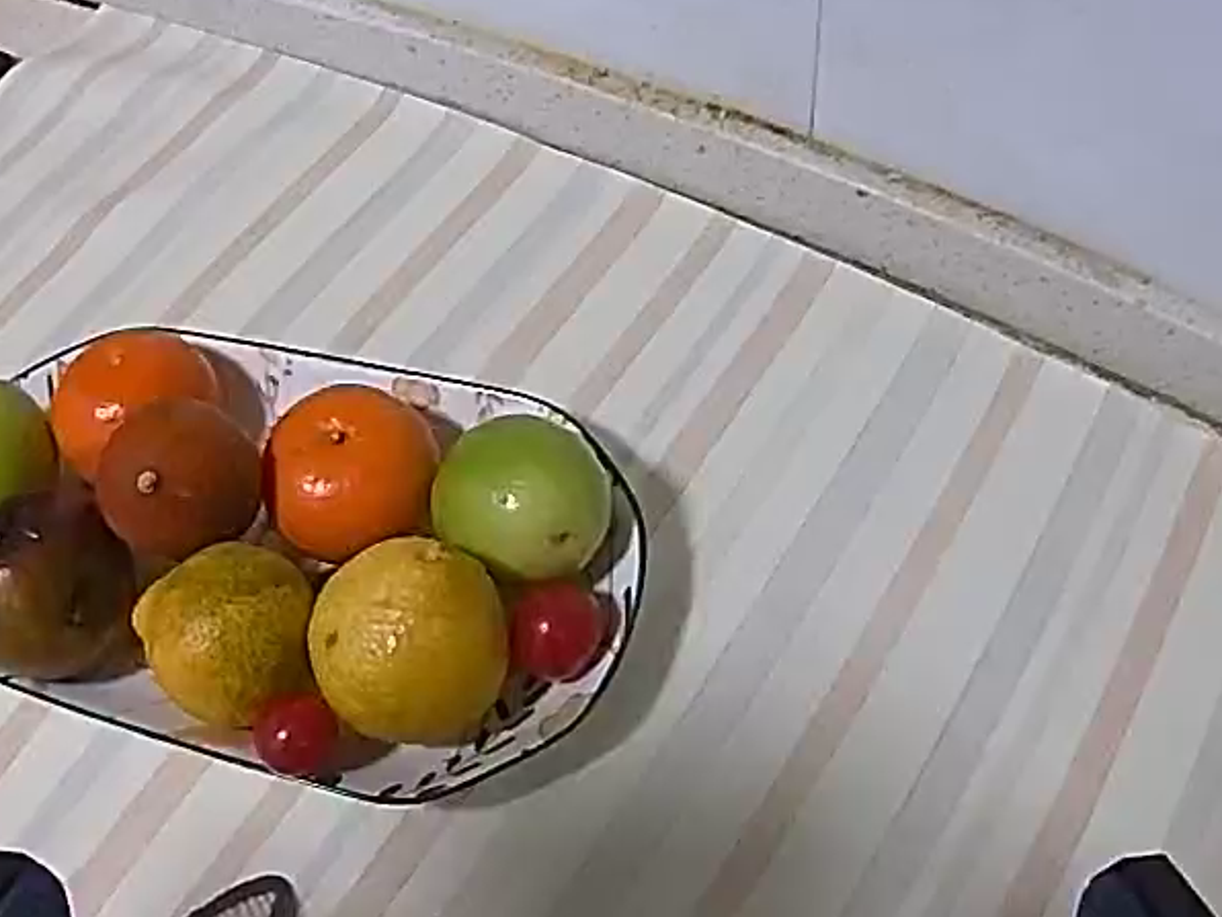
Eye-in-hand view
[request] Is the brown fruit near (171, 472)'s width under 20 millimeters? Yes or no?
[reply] no
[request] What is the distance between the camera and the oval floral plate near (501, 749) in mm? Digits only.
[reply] 388
